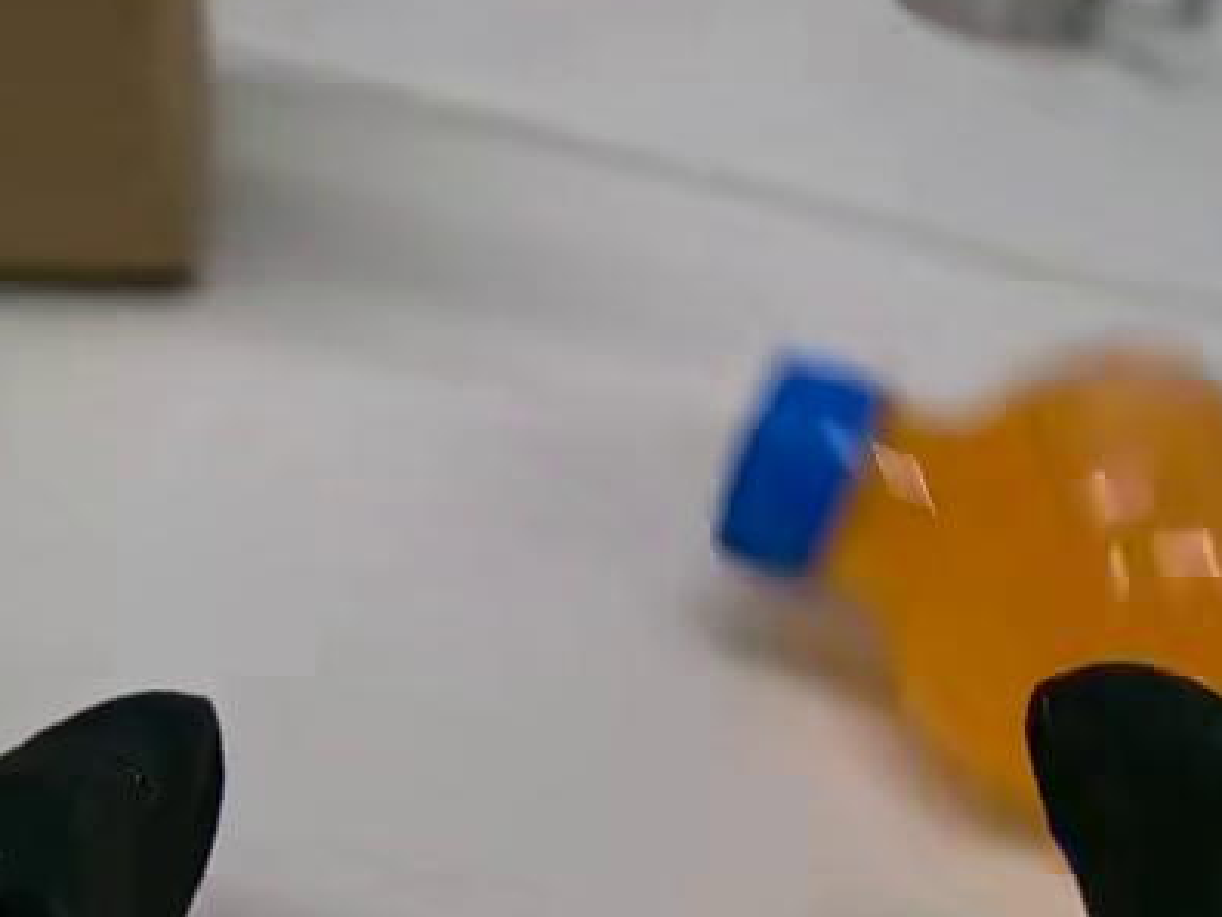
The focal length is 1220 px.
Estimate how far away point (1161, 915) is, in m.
0.083
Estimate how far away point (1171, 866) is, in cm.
8.1
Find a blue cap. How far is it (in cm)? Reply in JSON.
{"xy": [797, 464], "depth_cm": 15.6}
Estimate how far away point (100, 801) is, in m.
0.078
